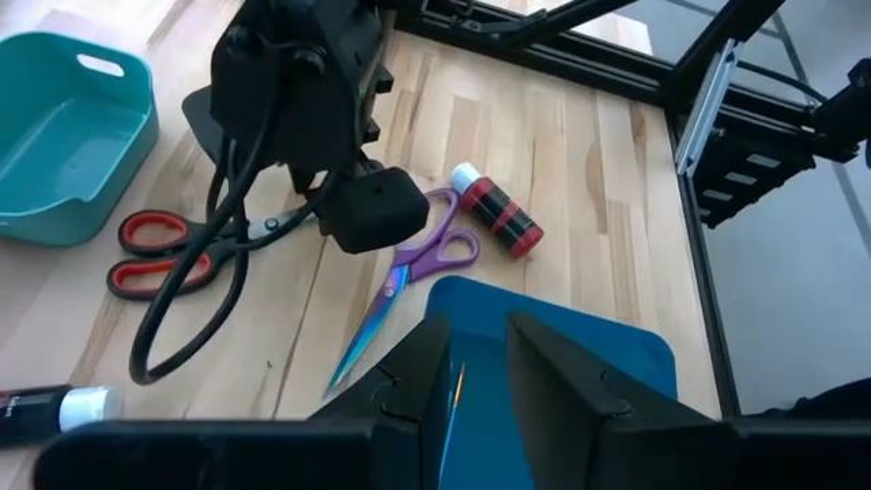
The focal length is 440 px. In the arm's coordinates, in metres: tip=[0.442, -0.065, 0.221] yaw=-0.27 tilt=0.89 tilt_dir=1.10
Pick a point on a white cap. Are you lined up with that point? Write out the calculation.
White cap: at (91, 403)
Spot straight below the gripper: (376, 437)
Gap right in the image: about -0.169 m
Gap up in the image: about 0.010 m
Image right, in the arm's axes = (cos(yaw), sin(yaw)) = (cos(-0.27), sin(-0.27)) = (0.964, -0.267)
Image up, in the arm's axes = (-sin(yaw), cos(yaw)) = (0.267, 0.964)
Move = gap right * image right + gap up * image up = -0.169 * (0.964, -0.267) + 0.010 * (0.267, 0.964) = (-0.160, 0.055) m
Target = tip + move = (0.442, -0.065) + (-0.160, 0.055) = (0.282, -0.010) m
Distance to move = sqrt((-0.160)^2 + 0.055^2) = 0.169 m
Lined up (within 0.02 m)? 0.169 >= 0.02, so no
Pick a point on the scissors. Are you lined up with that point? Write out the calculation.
Scissors: at (418, 259)
Spot straight below the gripper: (376, 437)
Gap right in the image: about 0.025 m
Gap up in the image: about 0.138 m
Image right, in the arm's axes = (cos(yaw), sin(yaw)) = (cos(-0.27), sin(-0.27)) = (0.964, -0.267)
Image up, in the arm's axes = (-sin(yaw), cos(yaw)) = (0.267, 0.964)
Move = gap right * image right + gap up * image up = 0.025 * (0.964, -0.267) + 0.138 * (0.267, 0.964) = (0.061, 0.126) m
Target = tip + move = (0.442, -0.065) + (0.061, 0.126) = (0.503, 0.061) m
Distance to move = sqrt(0.061^2 + 0.126^2) = 0.140 m
Lined up (within 0.02 m)? 0.140 >= 0.02, so no
